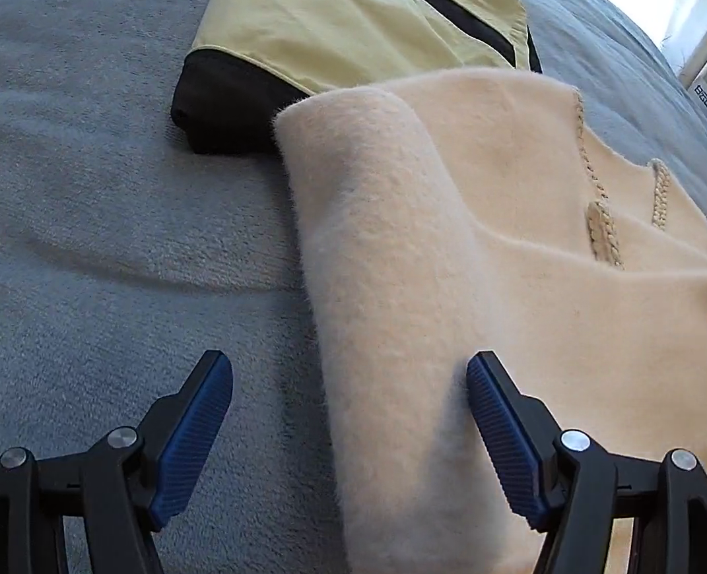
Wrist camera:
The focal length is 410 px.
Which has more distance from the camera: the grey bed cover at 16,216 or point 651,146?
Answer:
Point 651,146
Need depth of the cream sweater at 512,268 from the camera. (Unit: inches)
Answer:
8.0 inches
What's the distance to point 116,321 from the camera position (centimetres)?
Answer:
15.0 centimetres
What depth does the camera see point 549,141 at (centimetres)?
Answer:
25.3 centimetres
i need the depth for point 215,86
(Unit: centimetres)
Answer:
18.3 centimetres
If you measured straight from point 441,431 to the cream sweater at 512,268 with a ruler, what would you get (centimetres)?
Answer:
12.0 centimetres
